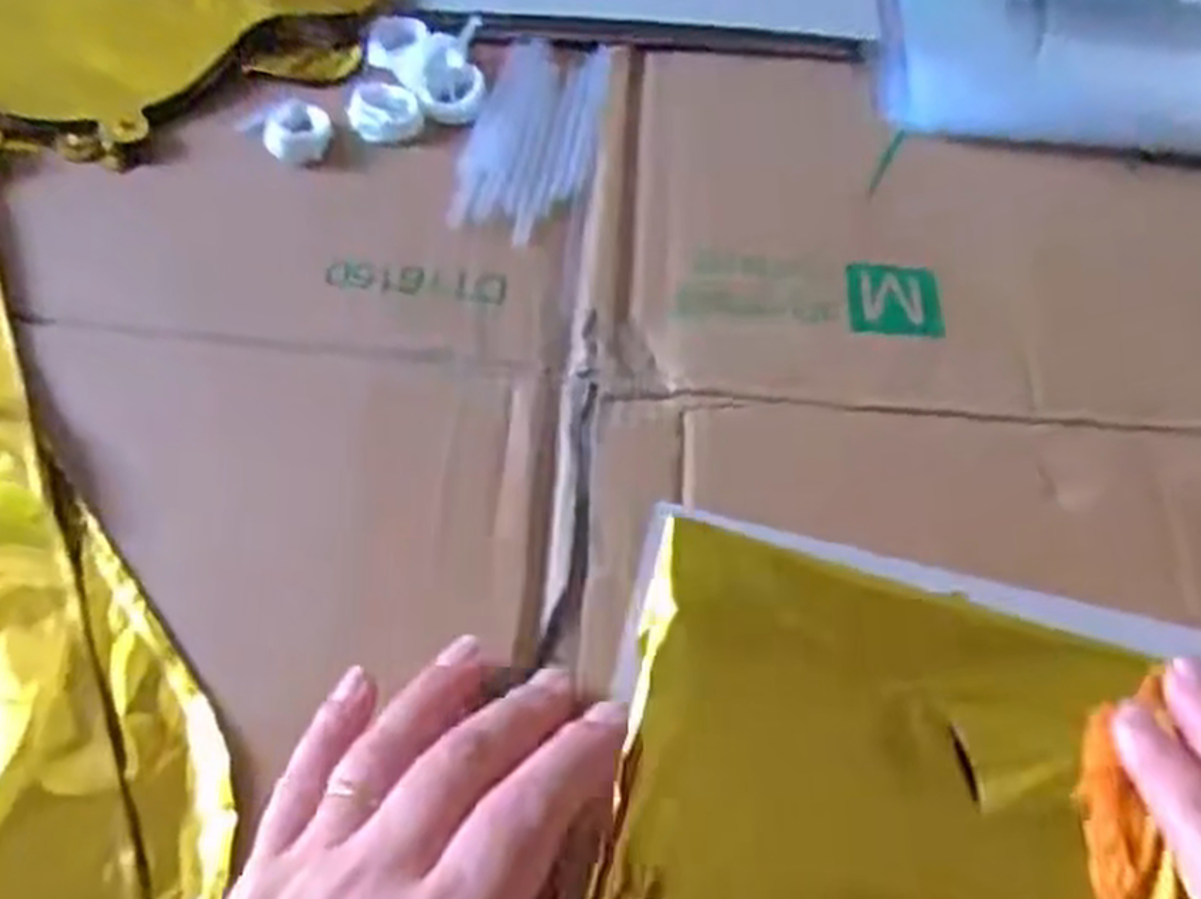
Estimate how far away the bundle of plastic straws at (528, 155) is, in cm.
45.0
